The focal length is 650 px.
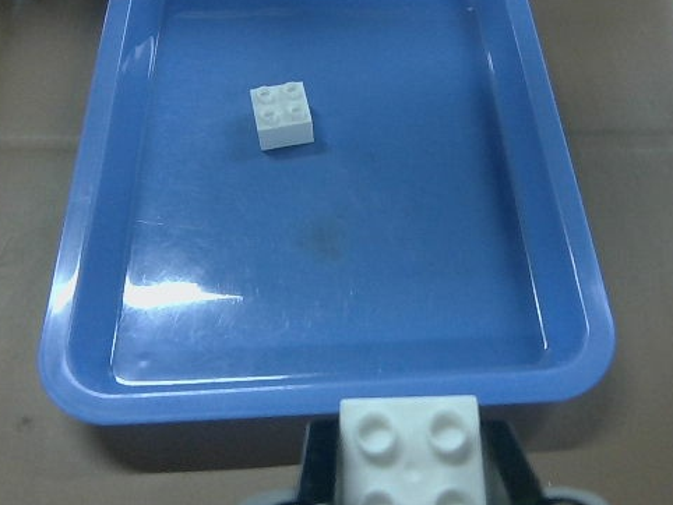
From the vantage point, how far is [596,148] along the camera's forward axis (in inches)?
15.25

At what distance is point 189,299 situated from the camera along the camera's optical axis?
343 millimetres

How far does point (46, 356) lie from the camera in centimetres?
29.6

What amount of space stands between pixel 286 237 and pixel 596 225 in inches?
6.86

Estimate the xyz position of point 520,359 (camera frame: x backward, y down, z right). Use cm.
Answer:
(-32.3, 5.3, 9.2)

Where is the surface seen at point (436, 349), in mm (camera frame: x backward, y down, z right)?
(-327, 49, 50)

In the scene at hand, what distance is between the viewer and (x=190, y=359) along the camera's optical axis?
1.073 ft

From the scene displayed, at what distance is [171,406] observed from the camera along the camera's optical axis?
0.285 m

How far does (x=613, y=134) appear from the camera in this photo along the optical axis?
39.2 centimetres

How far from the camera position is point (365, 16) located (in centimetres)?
44.4

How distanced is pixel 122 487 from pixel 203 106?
0.224 m

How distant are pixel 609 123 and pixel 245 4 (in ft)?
0.845

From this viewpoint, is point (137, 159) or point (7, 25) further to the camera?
point (7, 25)

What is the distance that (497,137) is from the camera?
1.278 feet

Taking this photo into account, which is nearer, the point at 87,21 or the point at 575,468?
the point at 575,468

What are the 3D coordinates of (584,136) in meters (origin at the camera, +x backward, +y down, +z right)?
(-0.392, -0.072, 0.152)

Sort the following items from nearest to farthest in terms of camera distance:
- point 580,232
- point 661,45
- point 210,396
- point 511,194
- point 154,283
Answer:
point 210,396, point 580,232, point 154,283, point 511,194, point 661,45

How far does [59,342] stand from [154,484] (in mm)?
77

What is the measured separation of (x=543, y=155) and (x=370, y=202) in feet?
0.324

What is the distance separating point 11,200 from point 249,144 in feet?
0.452

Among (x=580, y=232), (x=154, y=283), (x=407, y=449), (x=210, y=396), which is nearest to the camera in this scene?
(x=407, y=449)

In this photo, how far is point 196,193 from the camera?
1.228 feet
